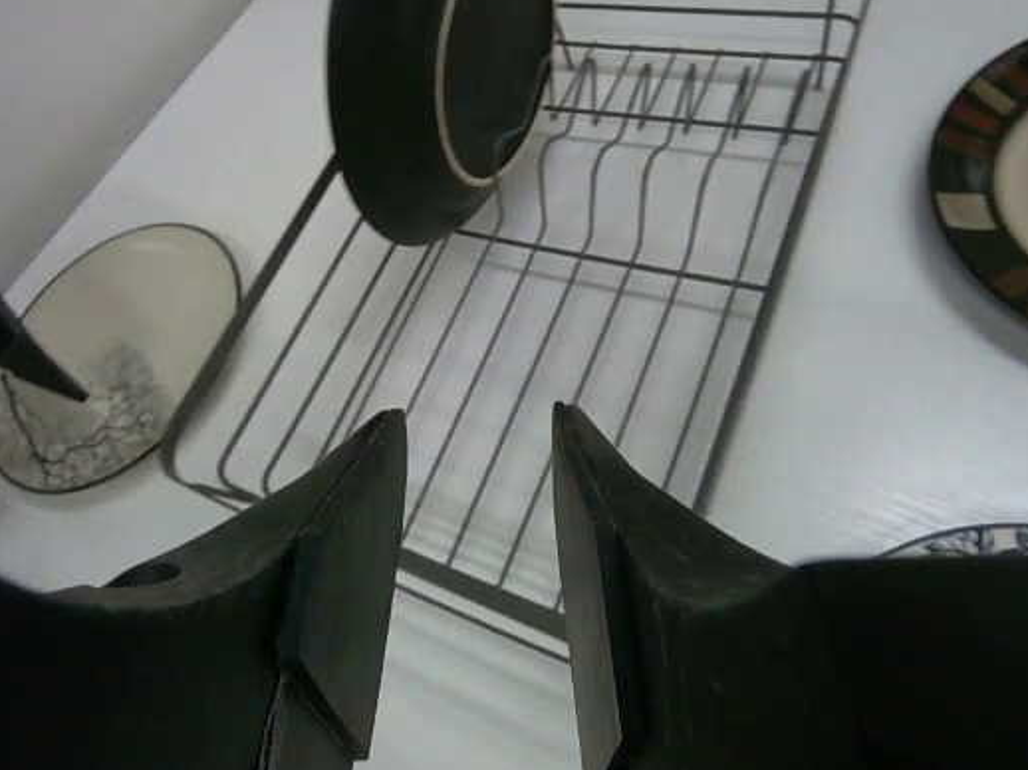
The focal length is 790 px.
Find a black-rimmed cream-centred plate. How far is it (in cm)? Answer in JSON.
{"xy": [133, 316], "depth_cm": 57.6}
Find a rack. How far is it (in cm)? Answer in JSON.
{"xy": [610, 286], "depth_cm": 46.4}
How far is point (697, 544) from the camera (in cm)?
8.1
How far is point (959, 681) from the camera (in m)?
0.030
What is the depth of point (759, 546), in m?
0.366
